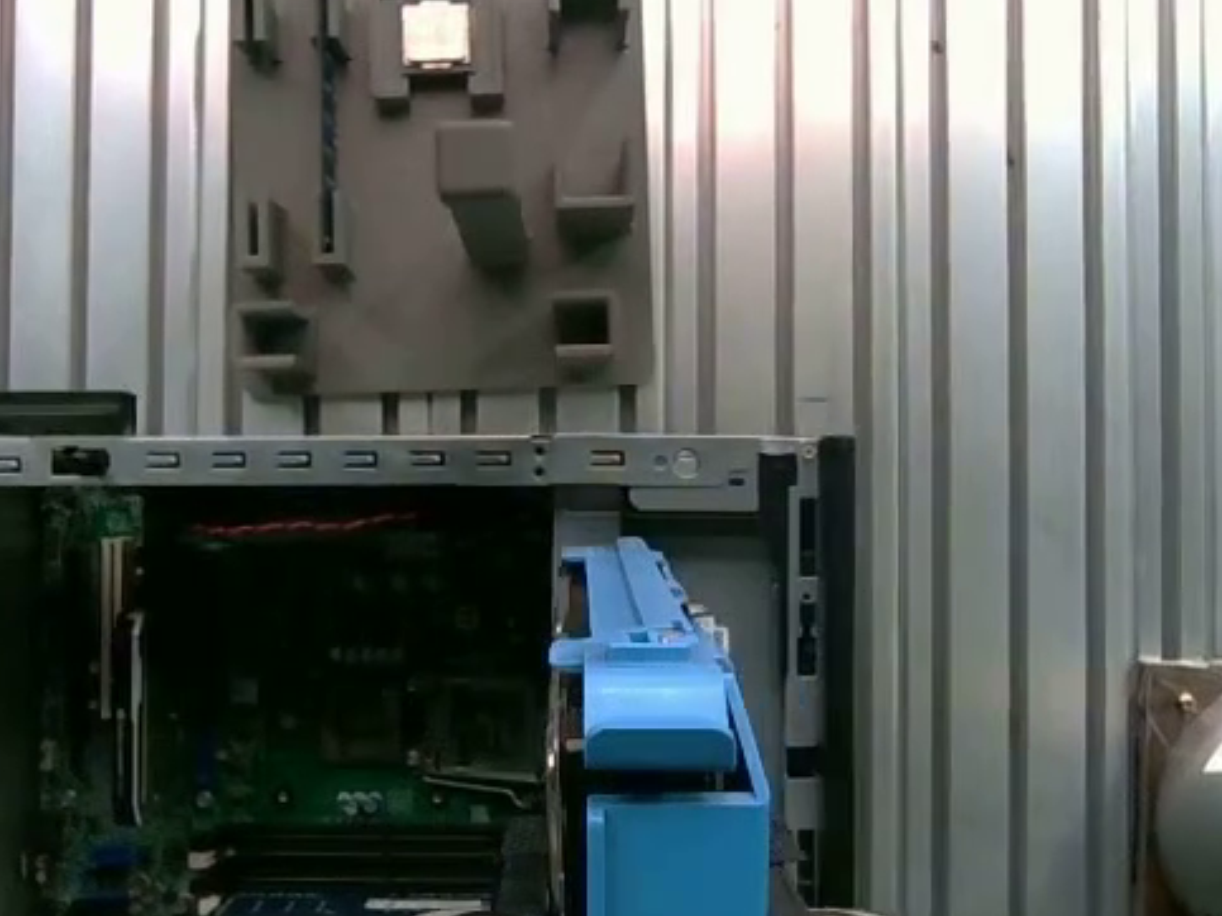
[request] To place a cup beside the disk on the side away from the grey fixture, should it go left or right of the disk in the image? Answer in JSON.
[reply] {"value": "right"}
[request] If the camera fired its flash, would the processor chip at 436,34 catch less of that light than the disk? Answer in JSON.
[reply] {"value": "yes"}
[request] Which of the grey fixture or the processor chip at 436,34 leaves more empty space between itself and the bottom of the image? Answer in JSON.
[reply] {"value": "the processor chip"}
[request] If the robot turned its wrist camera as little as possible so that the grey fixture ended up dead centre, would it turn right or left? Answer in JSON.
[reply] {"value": "left"}
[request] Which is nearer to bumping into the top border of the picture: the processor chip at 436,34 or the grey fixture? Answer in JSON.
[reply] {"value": "the processor chip"}
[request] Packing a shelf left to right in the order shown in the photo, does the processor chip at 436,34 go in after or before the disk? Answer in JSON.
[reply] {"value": "before"}
